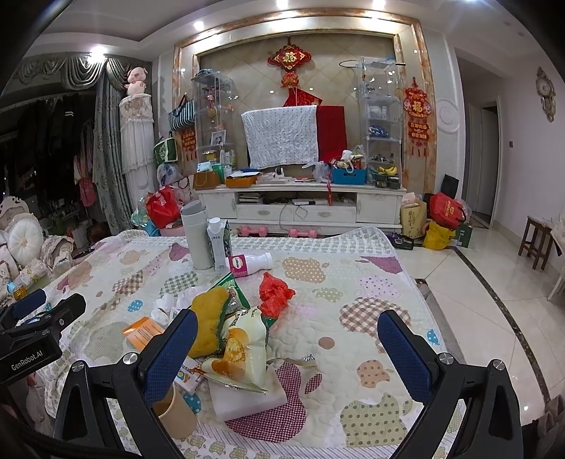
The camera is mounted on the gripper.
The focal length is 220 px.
Operator: Checking: how far is pixel (389, 263) from my camera right now? Measure in inches. Tell me briefly.
Robot: About 20.6 in from the camera.
Operator: From where this photo was taken, how far away is pixel (203, 136)? Measure in inches. Tell me briefly.
Robot: 79.5 in or so.
Operator: Checking: how far is pixel (359, 278) from my camera right now? Measure in inches. Tell me briefly.
Robot: About 18.8 in from the camera.
Operator: What is the distance between the camera and pixel (159, 218)? Measure in inches. Tell me briefly.
Robot: The depth is 79.3 in.
Operator: what is distance of pixel (336, 275) to the camera
Measure in inches. Tell me briefly.
Robot: 19.3 in from the camera.
Operator: is pixel (350, 295) more distant from the lens than pixel (229, 186)
Robot: no
Operator: Give me the direct distance from pixel (229, 186) to pixel (359, 278). Measure in inches. Tell me briefly.
Robot: Just about 66.5 in.
